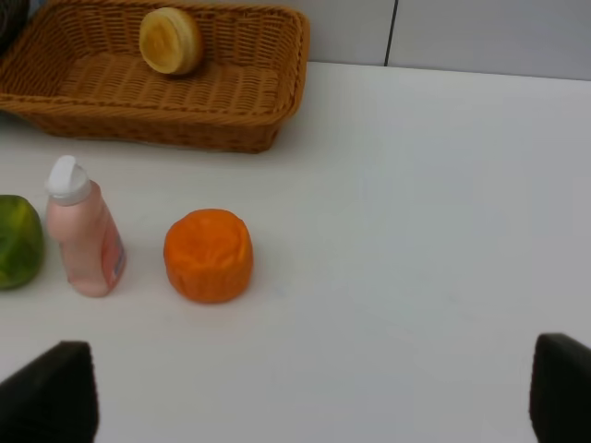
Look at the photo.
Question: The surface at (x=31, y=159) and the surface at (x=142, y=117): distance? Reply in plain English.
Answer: About 132 millimetres apart.

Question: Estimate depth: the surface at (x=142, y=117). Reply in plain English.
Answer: Around 489 millimetres.

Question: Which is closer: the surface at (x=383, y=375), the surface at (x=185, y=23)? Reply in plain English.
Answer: I'd say the surface at (x=383, y=375).

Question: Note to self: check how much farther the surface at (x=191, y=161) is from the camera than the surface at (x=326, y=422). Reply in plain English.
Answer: 171 millimetres farther.

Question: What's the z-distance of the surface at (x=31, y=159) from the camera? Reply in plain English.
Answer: It's about 538 millimetres away.

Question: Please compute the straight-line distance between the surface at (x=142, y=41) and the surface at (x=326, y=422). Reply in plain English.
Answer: About 429 millimetres.

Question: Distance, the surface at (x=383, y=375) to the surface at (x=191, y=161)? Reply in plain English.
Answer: ~275 millimetres

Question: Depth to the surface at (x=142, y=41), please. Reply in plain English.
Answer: Estimated at 586 millimetres.

